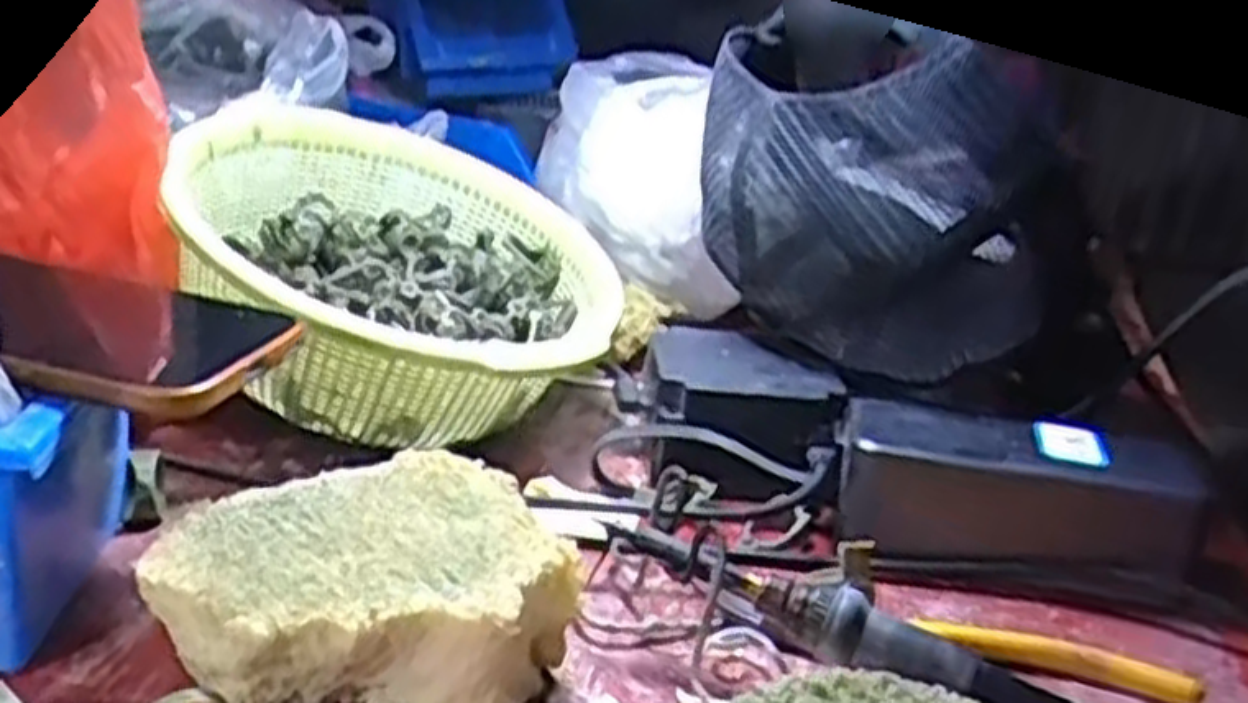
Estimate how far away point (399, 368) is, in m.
0.496
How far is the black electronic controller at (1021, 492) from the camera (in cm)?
46.5
